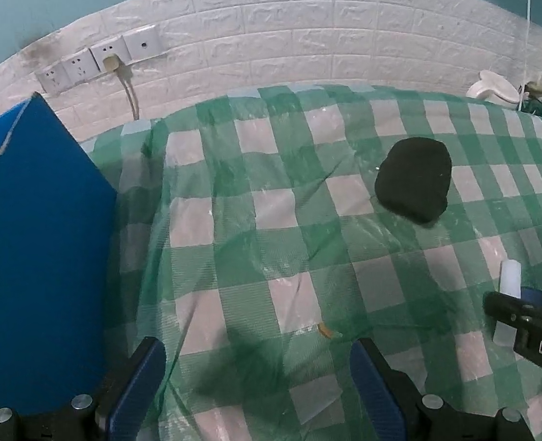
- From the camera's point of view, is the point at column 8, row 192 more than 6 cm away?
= Yes
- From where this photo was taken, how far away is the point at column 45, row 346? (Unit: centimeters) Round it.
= 11
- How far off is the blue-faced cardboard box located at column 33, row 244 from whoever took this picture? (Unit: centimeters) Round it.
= 11
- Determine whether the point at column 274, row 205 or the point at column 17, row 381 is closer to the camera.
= point at column 17, row 381
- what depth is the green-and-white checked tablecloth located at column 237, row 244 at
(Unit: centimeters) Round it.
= 19
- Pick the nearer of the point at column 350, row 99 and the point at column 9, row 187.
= point at column 9, row 187
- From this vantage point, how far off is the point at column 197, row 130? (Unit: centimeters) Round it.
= 23
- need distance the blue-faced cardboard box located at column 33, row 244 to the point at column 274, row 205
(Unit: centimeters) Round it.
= 15
